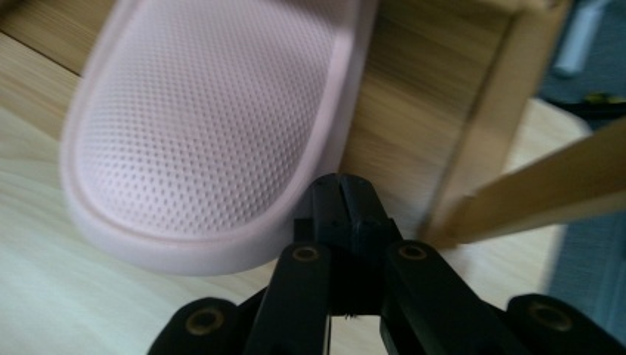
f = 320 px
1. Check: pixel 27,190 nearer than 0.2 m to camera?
nope
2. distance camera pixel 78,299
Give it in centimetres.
27.2 cm
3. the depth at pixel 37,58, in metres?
0.344 m
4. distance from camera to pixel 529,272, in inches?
12.2 in
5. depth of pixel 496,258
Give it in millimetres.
313 mm
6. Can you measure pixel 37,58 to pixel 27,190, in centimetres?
15.0 cm
